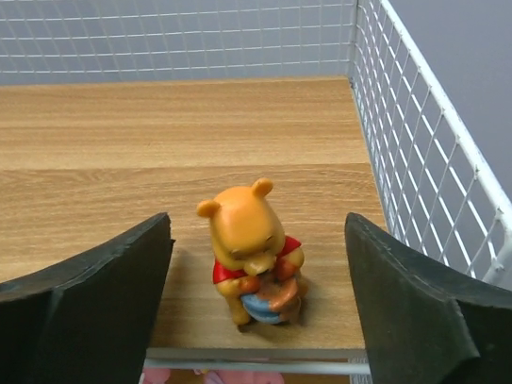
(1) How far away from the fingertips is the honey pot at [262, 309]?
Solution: The separation between the fingertips and the honey pot at [262, 309] measures 40 mm.
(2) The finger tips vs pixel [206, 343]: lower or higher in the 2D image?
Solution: The finger tips are higher in the 2D image.
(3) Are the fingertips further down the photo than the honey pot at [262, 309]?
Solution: No.
